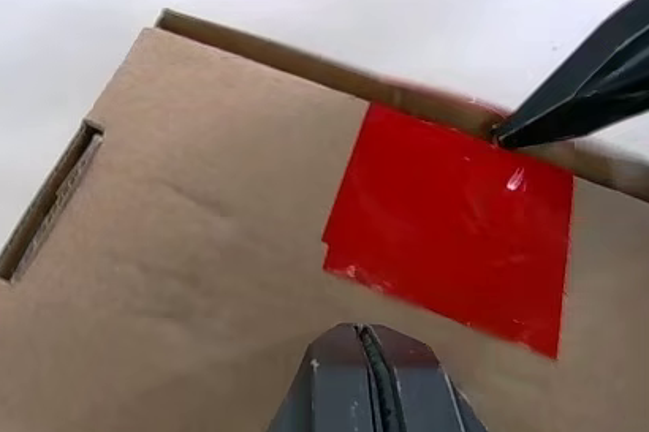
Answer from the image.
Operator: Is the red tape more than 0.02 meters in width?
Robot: Yes
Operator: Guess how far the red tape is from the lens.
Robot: 0.115 meters
